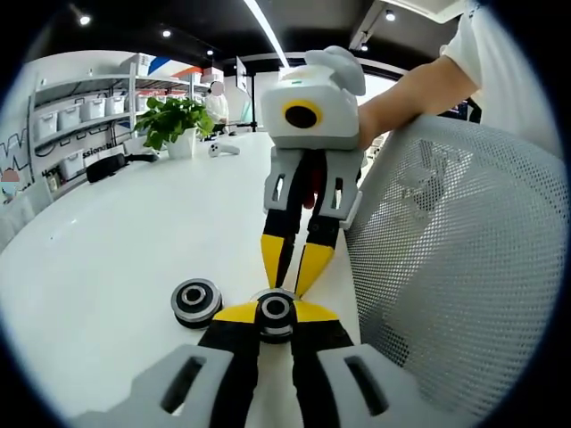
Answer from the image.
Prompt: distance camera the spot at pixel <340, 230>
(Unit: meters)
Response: It's about 0.243 meters away.

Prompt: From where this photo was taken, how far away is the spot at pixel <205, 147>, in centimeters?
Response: Roughly 94.2 centimeters from the viewpoint.

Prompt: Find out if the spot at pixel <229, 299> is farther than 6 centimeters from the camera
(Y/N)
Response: Y

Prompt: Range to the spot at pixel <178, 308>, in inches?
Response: Its depth is about 4.5 inches.

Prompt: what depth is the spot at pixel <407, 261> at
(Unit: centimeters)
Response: I'd say 15.2 centimeters.

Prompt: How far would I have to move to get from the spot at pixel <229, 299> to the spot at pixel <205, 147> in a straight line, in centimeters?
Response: Best guess: 99.1 centimeters.

